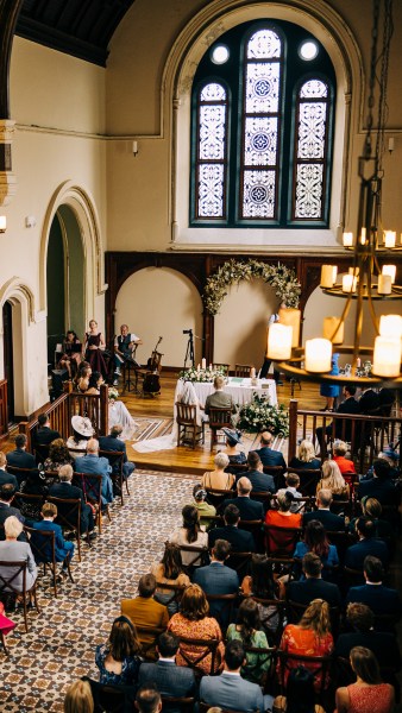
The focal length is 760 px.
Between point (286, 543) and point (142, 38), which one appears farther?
point (142, 38)

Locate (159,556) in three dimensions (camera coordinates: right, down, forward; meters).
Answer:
(-0.46, 2.24, 8.51)

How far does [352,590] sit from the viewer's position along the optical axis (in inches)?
232

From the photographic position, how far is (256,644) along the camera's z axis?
5422 millimetres

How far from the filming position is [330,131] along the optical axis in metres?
15.9

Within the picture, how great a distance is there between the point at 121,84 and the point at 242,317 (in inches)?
219

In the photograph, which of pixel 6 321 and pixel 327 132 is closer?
pixel 6 321

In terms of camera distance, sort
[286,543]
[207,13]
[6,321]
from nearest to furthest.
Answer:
1. [286,543]
2. [6,321]
3. [207,13]

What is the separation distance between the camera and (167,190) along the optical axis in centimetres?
1638

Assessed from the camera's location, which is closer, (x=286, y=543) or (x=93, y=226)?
(x=286, y=543)

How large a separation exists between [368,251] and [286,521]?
319cm

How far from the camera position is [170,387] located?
52.1 ft

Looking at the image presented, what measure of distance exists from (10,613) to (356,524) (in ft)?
11.1

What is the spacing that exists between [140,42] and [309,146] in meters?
4.14

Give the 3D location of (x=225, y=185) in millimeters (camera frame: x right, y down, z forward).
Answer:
(535, -3746, 16703)

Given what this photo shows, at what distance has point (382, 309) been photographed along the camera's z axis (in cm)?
1584

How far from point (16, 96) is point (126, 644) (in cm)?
968

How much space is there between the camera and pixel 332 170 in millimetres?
16016

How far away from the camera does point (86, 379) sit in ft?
38.9

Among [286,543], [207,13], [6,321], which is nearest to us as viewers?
[286,543]

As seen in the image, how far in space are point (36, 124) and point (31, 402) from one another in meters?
4.78

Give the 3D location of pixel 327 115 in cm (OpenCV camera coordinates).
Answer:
(265, -504, 1592)

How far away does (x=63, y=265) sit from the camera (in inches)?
645
